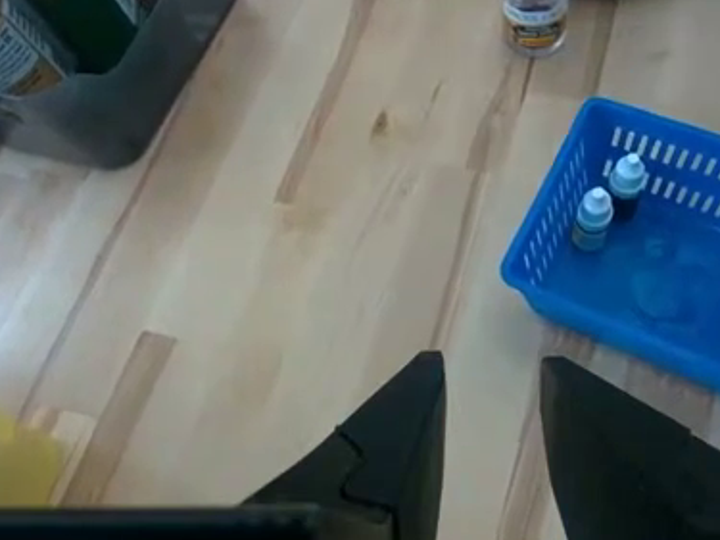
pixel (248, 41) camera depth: 0.452 m.
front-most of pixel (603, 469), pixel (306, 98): Pixel (603, 469).
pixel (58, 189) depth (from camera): 0.432 m.
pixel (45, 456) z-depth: 0.337 m.
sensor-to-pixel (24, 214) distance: 0.429 m.
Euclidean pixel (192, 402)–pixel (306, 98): 0.205 m.
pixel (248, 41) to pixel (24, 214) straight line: 0.188 m.
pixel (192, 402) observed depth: 0.349 m.
